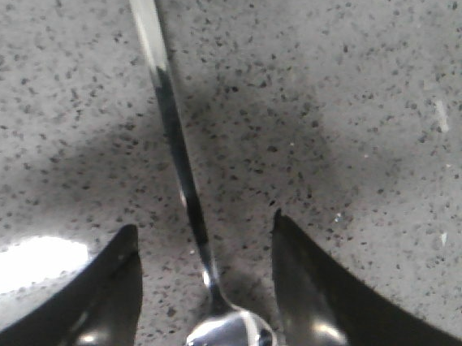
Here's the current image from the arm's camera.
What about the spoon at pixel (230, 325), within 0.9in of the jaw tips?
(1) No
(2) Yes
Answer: 1
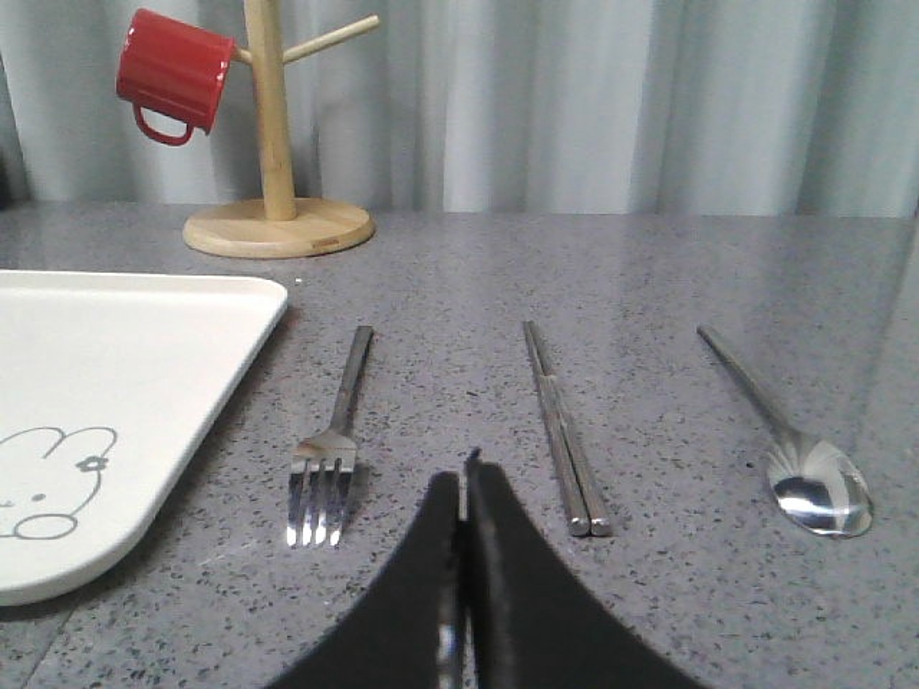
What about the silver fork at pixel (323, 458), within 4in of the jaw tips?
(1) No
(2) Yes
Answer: 1
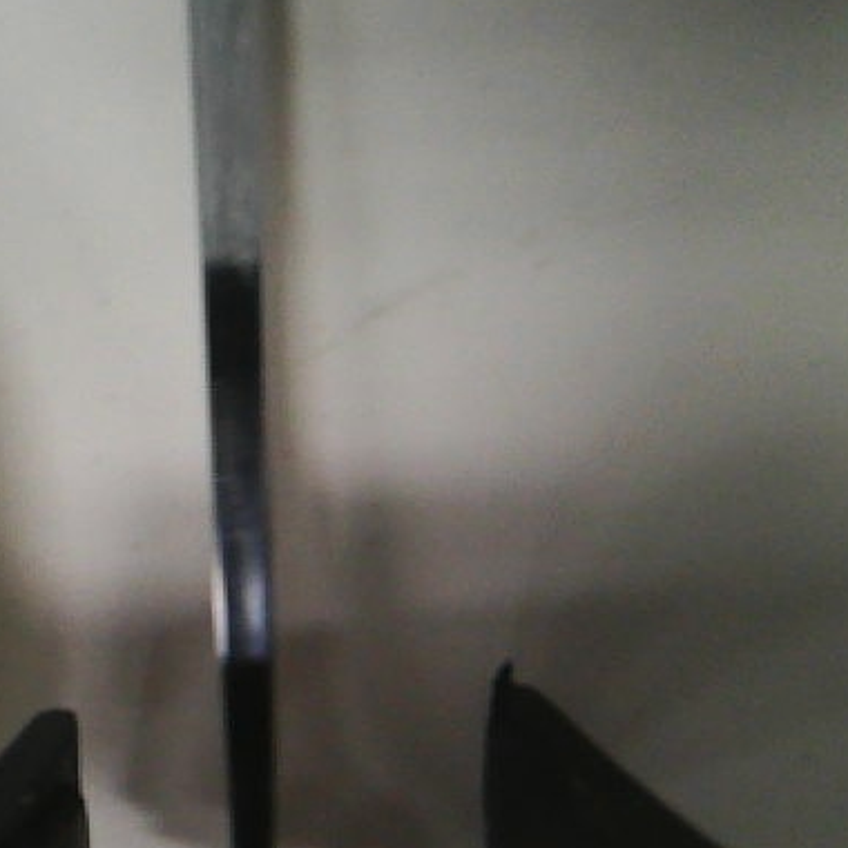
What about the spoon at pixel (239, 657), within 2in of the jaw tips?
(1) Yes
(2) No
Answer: 1
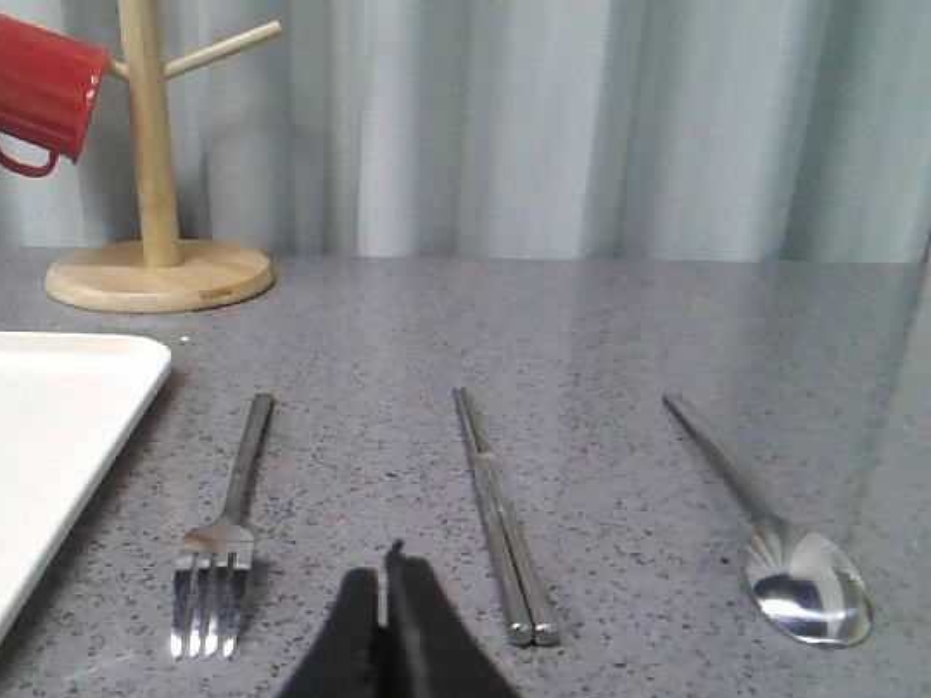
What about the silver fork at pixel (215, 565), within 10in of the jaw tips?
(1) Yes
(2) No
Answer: 1
